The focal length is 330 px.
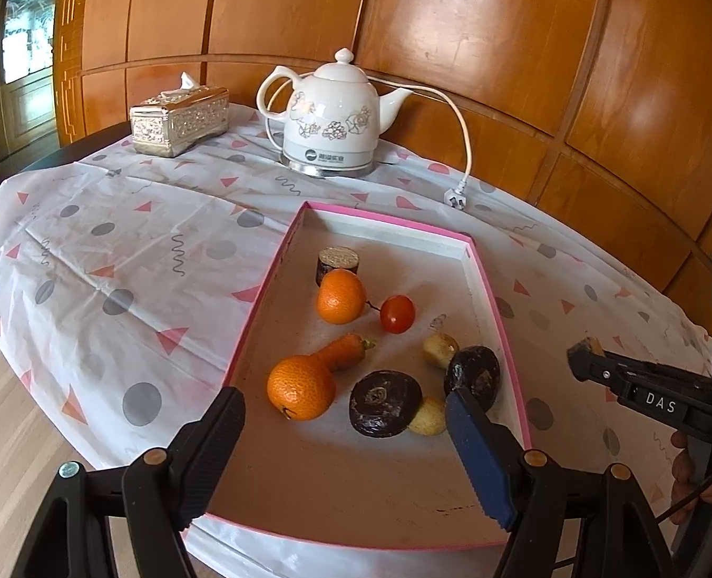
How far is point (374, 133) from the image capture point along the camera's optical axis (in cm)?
44.9

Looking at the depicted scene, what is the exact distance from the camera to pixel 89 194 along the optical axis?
34.1cm

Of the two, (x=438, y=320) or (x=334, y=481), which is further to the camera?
(x=438, y=320)

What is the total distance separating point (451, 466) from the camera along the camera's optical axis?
178 millimetres

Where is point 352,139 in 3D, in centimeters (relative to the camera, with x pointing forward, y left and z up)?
(43.1, 0.4, 21.5)

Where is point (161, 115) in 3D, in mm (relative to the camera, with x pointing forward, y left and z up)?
(404, 315, 291)

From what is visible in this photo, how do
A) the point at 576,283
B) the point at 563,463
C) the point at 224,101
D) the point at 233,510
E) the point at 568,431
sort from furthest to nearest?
the point at 224,101
the point at 576,283
the point at 568,431
the point at 563,463
the point at 233,510

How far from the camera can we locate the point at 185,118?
1.457 feet

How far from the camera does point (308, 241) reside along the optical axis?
32.3 cm

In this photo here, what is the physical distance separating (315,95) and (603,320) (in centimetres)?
51.6

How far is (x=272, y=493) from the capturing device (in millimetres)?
148

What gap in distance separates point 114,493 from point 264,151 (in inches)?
21.38

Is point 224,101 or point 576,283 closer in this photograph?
point 576,283

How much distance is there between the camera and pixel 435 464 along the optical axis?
178 millimetres

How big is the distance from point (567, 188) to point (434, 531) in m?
0.57

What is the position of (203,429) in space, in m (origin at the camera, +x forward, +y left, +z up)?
(0.075, 0.041, -0.038)

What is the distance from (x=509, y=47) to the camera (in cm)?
37.5

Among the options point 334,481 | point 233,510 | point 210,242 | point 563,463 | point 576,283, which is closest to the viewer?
point 233,510

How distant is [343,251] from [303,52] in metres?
0.50

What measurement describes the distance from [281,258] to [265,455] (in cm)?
16.0

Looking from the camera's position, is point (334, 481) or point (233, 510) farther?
point (334, 481)

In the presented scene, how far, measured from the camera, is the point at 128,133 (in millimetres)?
542

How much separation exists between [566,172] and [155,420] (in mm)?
647
